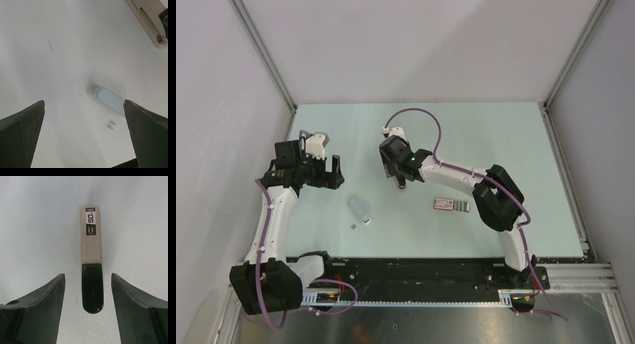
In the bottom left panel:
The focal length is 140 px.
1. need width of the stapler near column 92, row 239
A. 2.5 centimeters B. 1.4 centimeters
A. 2.5 centimeters
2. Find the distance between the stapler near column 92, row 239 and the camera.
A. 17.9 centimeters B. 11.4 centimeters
A. 17.9 centimeters
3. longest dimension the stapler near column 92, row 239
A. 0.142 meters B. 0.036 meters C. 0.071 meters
A. 0.142 meters
